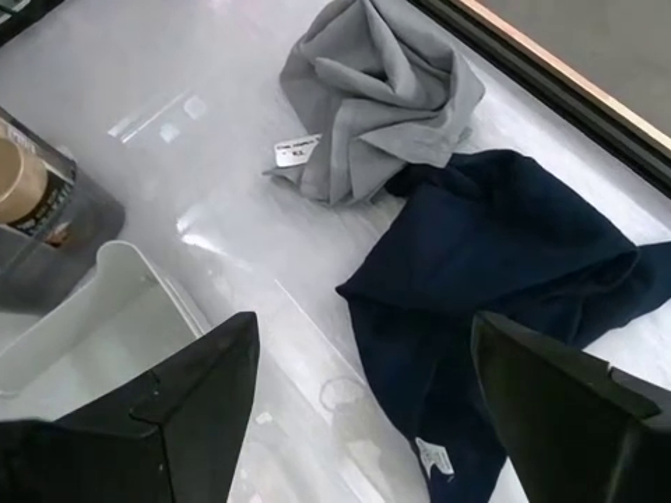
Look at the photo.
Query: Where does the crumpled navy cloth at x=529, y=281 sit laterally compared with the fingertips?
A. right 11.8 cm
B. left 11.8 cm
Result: A
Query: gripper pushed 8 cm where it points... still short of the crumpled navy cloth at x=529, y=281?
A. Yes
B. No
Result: A
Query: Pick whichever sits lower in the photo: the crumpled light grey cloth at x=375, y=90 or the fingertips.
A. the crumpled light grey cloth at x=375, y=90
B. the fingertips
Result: B
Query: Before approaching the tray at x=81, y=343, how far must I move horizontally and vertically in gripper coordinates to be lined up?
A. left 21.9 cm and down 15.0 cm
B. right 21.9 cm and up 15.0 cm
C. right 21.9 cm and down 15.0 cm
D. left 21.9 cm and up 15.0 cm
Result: A
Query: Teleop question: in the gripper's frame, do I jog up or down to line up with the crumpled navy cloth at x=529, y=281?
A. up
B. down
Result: B
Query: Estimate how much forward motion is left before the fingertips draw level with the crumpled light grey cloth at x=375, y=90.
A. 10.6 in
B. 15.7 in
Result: A
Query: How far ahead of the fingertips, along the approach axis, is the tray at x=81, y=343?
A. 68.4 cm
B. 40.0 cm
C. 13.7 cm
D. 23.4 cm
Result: D
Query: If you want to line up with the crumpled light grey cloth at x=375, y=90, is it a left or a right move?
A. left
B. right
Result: B
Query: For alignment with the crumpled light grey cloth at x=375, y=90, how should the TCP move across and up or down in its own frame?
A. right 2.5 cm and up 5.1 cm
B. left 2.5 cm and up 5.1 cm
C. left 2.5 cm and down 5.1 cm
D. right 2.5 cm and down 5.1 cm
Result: A
